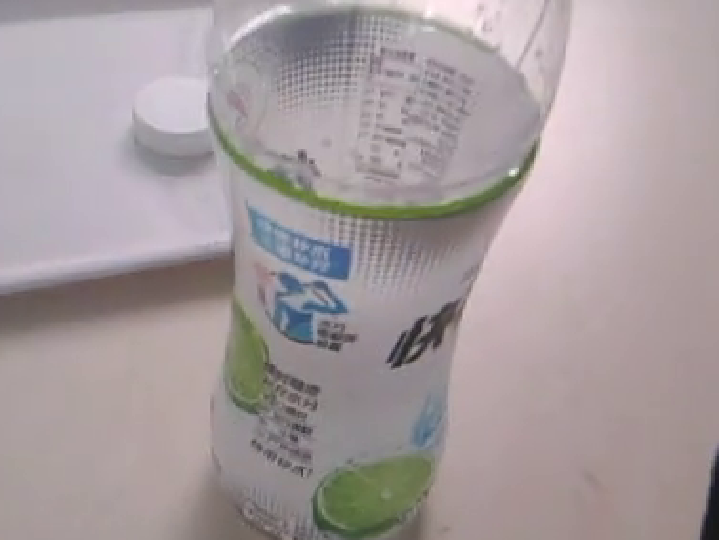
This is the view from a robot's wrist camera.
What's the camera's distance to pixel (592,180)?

41.8 centimeters

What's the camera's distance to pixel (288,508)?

27.3 centimeters

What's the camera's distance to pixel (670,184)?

42.1 centimeters

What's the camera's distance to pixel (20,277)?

34.3 centimeters

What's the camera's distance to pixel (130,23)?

46.3 centimeters

